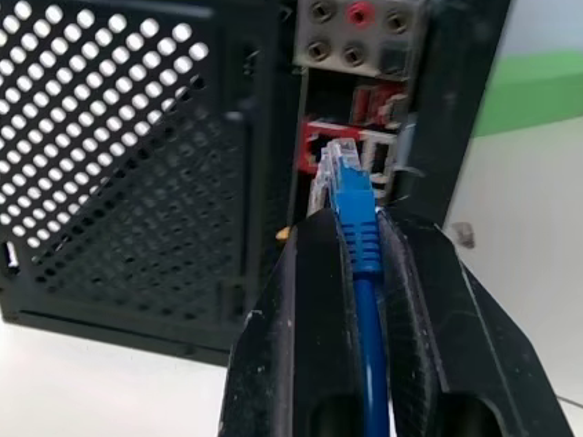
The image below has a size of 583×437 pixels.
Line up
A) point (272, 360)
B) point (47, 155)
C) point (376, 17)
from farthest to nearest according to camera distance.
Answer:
1. point (47, 155)
2. point (376, 17)
3. point (272, 360)

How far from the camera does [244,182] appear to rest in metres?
0.194

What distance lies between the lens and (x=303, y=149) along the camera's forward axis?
184 mm

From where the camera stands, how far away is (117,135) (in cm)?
19.1

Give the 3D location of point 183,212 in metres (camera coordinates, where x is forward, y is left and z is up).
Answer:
(0.208, 0.041, 0.002)

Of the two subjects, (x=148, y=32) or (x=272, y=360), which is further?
(x=148, y=32)

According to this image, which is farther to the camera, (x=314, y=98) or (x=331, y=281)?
(x=314, y=98)

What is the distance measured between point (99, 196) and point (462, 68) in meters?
0.139

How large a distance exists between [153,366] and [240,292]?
66 mm

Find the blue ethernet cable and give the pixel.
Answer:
(359,246)

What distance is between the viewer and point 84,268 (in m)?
0.236

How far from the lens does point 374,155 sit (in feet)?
0.593

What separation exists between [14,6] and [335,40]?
0.331ft

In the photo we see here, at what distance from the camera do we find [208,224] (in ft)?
0.688

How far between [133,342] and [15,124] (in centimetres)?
11.8

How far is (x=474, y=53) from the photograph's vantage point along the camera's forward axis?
0.498 feet

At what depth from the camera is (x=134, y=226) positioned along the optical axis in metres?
0.217

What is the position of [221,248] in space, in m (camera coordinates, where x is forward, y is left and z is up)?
(0.216, 0.027, -0.012)
